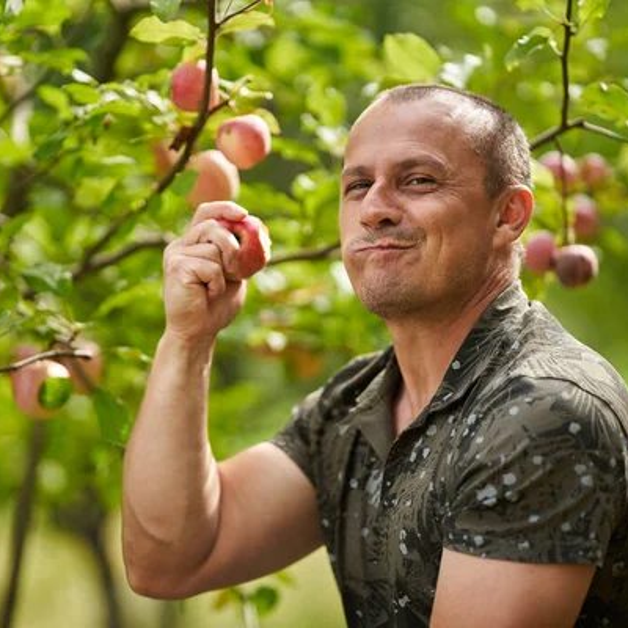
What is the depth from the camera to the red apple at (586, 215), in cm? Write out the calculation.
Edge pixels: (585, 194), (586, 240)
True size across the view ≈ 4.9 cm
Size in the image = √((586 − 585)² + (240 − 194)²) = 46 px
Focal length ≈ 3390 px
Depth = focal length × true size / size in the image = 3390 × 4.9 / 46 = 361.1 cm
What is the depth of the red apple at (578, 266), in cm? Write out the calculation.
Edge pixels: (553, 265), (598, 265)
True size across the view ≈ 4.6 cm
Size in the image = 598 − 553 = 45 px
Depth = focal length × true size / size in the image = 3390 × 4.6 / 45 = 346.5 cm
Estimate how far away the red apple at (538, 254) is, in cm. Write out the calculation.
Edge pixels: (539, 230), (539, 274)
True size across the view ≈ 4.5 cm
Size in the image = 274 − 230 = 44 px
Depth = focal length × true size / size in the image = 3390 × 4.5 / 44 = 346.7 cm
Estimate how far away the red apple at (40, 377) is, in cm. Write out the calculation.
Edge pixels: (31, 346), (31, 418)
True size across the view ≈ 7.1 cm
Size in the image = 418 − 346 = 72 px
Depth = focal length × true size / size in the image = 3390 × 7.1 / 72 = 334.3 cm
